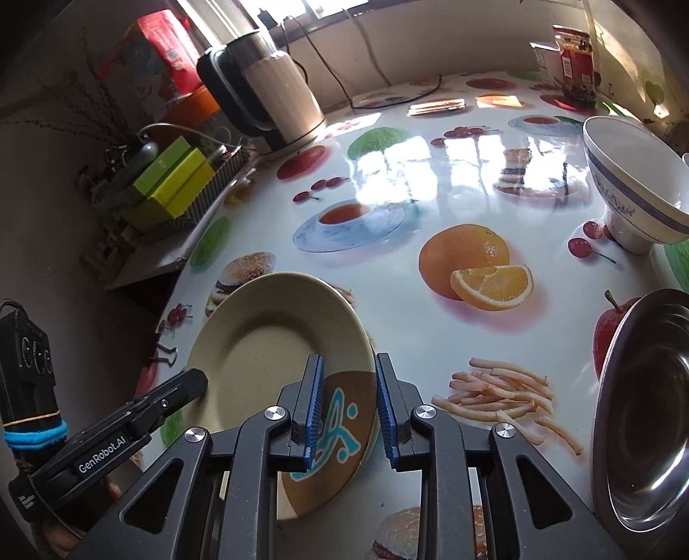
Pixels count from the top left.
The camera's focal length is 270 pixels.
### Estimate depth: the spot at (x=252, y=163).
472 mm

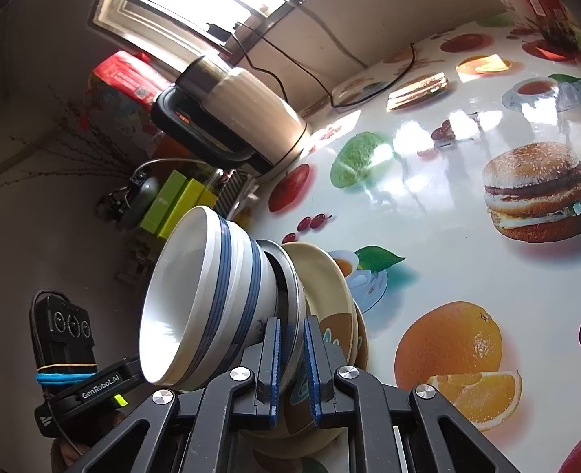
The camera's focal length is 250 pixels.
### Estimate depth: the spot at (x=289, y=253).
188 mm

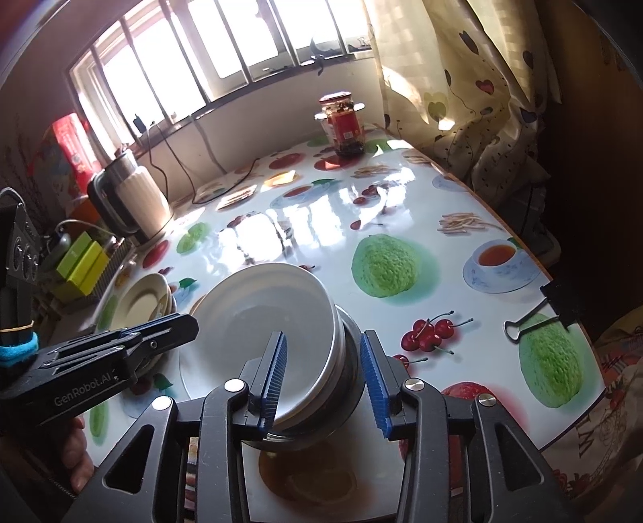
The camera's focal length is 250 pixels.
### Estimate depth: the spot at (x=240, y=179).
582 mm

